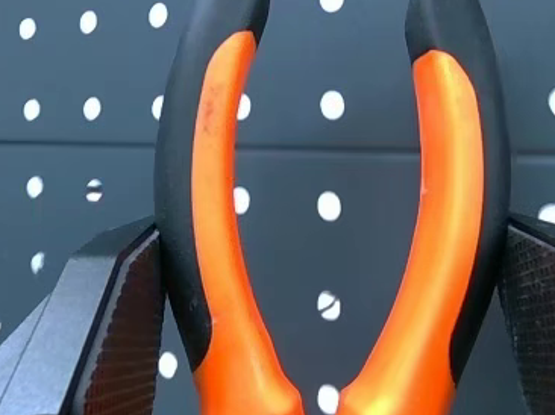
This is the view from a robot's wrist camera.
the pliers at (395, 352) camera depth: 8.1 cm
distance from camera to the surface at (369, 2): 13.2 cm
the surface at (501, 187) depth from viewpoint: 8.5 cm
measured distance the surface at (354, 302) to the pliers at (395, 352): 5.7 cm
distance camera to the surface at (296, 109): 14.2 cm
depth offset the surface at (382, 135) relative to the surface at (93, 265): 5.8 cm
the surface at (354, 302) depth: 13.8 cm
